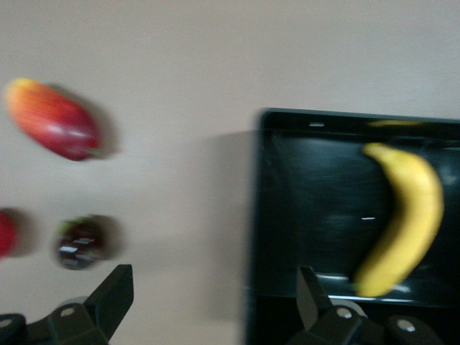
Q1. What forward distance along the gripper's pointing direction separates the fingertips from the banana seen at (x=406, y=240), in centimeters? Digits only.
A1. 15.4

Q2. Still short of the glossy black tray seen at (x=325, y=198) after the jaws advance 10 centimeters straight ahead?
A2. Yes

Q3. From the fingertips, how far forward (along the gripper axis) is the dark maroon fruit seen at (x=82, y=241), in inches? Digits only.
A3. 6.3

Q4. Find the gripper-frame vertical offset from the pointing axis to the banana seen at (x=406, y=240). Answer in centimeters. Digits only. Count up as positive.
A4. -2.6

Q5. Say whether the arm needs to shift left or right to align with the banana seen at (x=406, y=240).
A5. right

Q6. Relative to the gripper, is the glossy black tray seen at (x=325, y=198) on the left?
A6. No

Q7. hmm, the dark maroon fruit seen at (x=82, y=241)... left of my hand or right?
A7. left

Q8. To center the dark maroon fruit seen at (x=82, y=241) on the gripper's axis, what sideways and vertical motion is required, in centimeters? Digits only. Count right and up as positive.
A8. -16.7, -2.9

